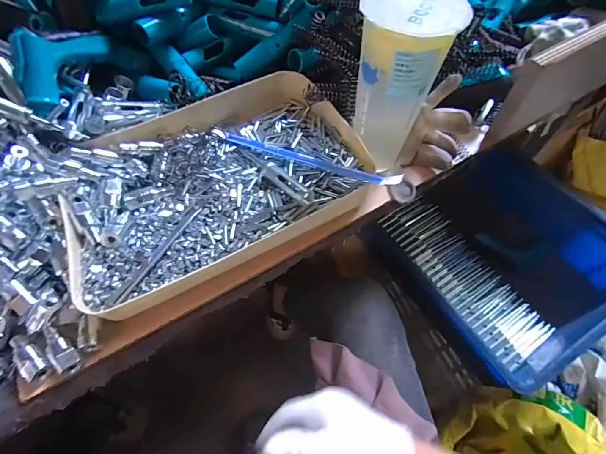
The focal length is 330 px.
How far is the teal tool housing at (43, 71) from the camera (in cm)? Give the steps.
Opposite edges: (10, 50), (111, 50)
Real size ~ 11.5 cm
Size in the image = 111 - 10 = 101 px
Distance from the camera = focal length * real size / size in the image = 330 * 11.5 / 101 = 37.6 cm
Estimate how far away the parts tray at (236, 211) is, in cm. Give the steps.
Opposite edges: (68, 287), (367, 149)
Real size ~ 38.5 cm
Size in the image = sqrt((367 - 68)**2 + (287 - 149)**2) = 329 px
Distance from the camera = focal length * real size / size in the image = 330 * 38.5 / 329 = 38.6 cm
